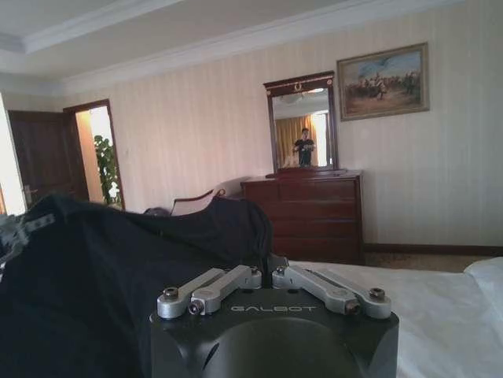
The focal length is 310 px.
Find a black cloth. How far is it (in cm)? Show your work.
Pixel: (304, 151)
Edge pixels: (304, 140), (306, 165)
Apparent size = sqrt((306 - 304)**2 + (165 - 140)**2) = 25 px
True size ~ 27.1 cm
Depth = focal length * true size / apparent size = 310 * 27.1 / 25 = 336.0 cm
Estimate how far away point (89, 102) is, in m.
4.455
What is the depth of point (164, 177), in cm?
414.8
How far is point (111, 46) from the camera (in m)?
3.454
